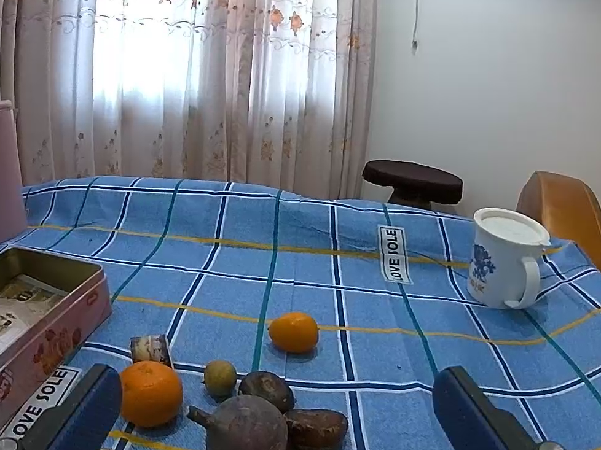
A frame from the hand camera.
Estimate the small yellow fruit seen at (294,331)'s real width, not how big it looks in the image. Reply in plain English.
Answer: Somewhere near 4.1 cm.
Find the distance between the small round yellow-green fruit seen at (218,372) and the large orange seen at (150,387). Reply in plain English.
Answer: Close to 5.3 cm.
